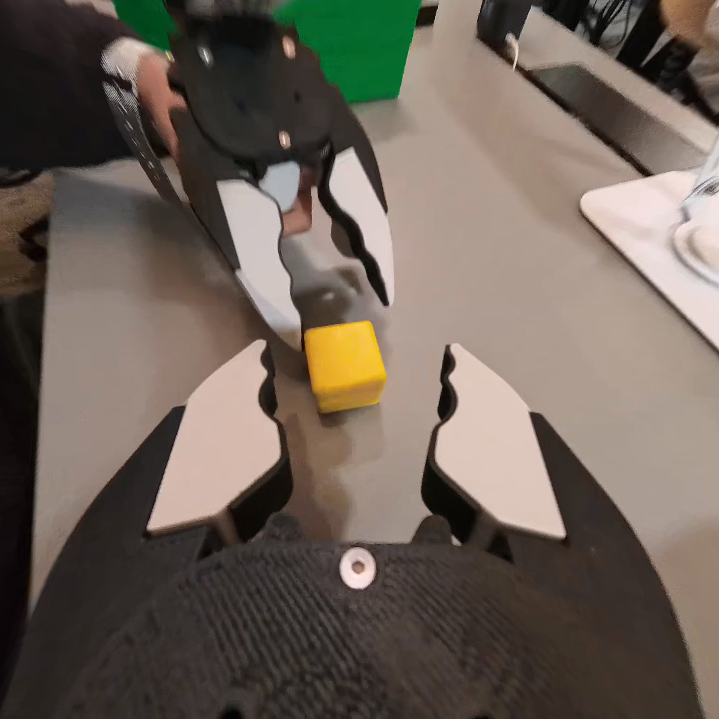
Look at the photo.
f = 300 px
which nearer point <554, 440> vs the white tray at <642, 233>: point <554, 440>
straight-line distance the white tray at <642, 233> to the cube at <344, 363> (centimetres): 33
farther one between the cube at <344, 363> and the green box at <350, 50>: green box
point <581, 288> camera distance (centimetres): 26
